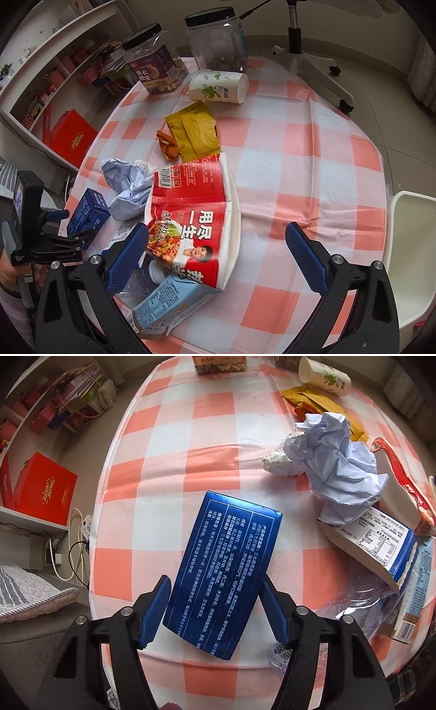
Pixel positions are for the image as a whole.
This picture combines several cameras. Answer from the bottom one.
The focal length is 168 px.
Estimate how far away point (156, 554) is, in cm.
15.6
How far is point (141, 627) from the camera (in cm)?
6.5
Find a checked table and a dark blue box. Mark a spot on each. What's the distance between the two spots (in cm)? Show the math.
Checked table: pixel (174, 446), depth ≈ 17.3 cm
Dark blue box: pixel (225, 562), depth ≈ 10.5 cm
Gap in the image plane ≈ 13.4 cm
Depth gap = 17.3 − 10.5 = 6.8 cm
Straight-line distance = √(gap in the image plane² + depth gap²) = √(13.4² + 6.8²) = 15.0 cm
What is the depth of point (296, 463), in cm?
12.2
